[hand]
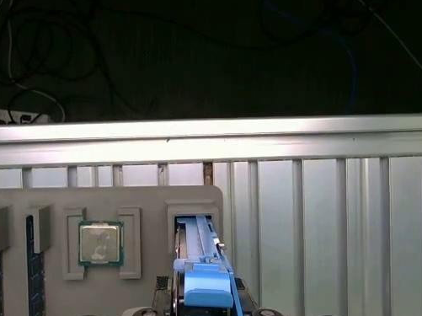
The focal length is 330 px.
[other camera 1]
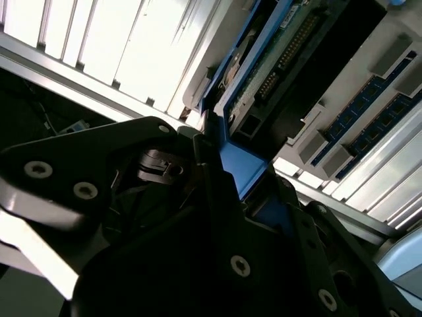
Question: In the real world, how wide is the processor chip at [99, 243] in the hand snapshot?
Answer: 36 mm

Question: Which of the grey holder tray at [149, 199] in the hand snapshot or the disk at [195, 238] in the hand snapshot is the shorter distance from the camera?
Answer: the disk

